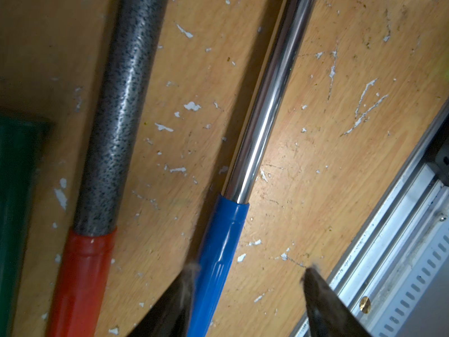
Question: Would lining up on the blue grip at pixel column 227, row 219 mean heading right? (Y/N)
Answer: N

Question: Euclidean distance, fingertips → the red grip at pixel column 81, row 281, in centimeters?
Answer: That's about 9.9 cm.

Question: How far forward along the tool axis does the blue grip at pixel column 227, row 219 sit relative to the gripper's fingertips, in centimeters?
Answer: Still 4.5 cm.

